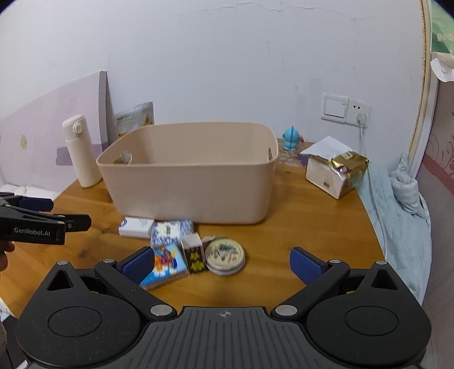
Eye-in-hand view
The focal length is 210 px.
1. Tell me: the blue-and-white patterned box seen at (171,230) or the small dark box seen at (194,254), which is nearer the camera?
small dark box
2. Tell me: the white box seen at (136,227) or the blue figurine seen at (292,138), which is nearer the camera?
white box
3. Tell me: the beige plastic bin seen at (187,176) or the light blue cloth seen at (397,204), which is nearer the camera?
beige plastic bin
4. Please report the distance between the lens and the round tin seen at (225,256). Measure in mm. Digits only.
270
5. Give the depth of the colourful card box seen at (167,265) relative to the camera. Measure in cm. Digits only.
25.7
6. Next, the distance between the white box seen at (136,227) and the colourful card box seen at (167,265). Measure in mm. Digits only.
107
